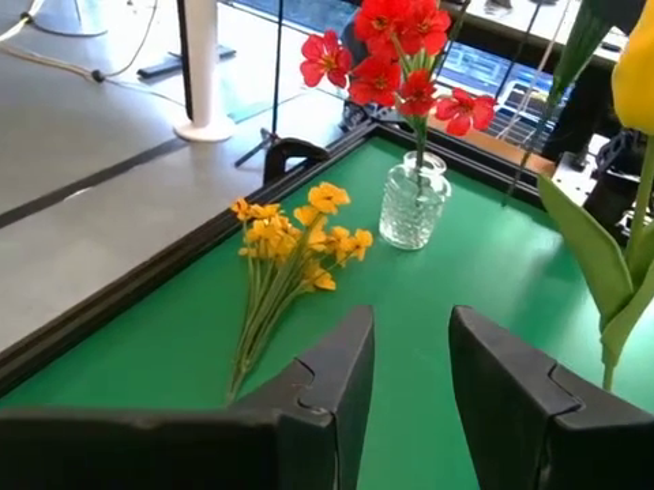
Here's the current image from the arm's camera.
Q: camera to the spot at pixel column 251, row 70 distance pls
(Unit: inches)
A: I'd estimate 116.2 in.
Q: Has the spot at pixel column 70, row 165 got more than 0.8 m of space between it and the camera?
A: yes
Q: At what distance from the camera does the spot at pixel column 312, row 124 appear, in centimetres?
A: 251.3 cm from the camera.
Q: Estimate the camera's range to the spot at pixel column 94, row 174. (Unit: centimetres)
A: Maybe 192.5 cm.
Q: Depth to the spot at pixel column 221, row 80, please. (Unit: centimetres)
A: 276.3 cm, roughly.
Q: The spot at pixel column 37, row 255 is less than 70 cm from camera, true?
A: no
